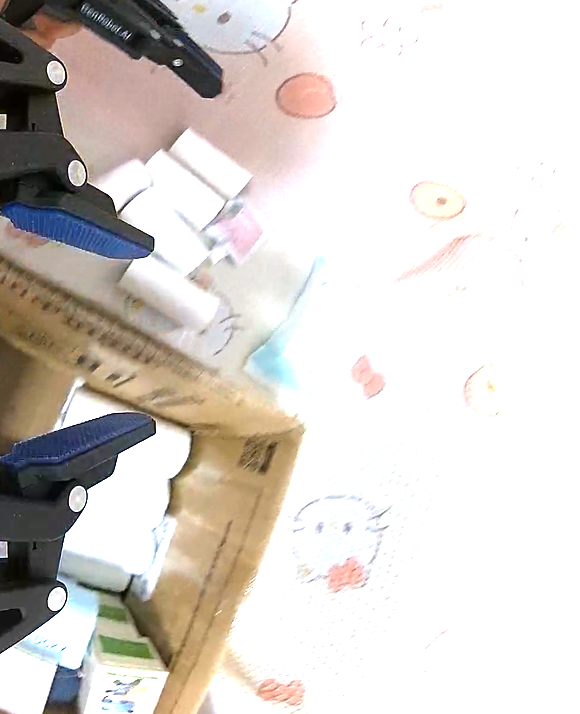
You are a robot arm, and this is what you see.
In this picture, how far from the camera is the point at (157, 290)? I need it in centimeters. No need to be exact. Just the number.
33
